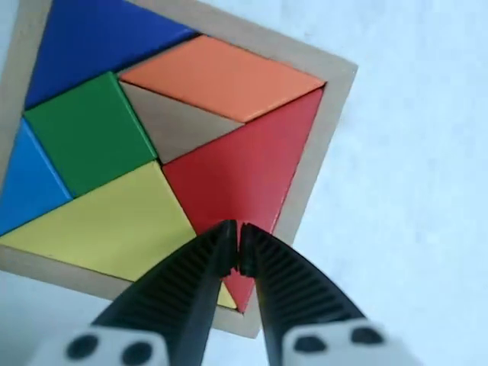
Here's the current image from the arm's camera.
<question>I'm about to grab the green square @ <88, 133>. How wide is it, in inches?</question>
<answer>Roughly 1.4 in.</answer>
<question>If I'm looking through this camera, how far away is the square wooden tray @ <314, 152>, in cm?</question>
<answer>Close to 13.7 cm.</answer>
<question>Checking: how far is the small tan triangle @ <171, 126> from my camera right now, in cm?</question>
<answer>12.9 cm.</answer>
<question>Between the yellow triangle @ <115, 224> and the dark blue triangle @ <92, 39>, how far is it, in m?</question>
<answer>About 0.069 m apart.</answer>
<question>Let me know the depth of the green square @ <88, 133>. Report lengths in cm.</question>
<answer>Somewhere near 12.6 cm.</answer>
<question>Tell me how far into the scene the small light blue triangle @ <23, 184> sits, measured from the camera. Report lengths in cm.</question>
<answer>12.8 cm or so.</answer>
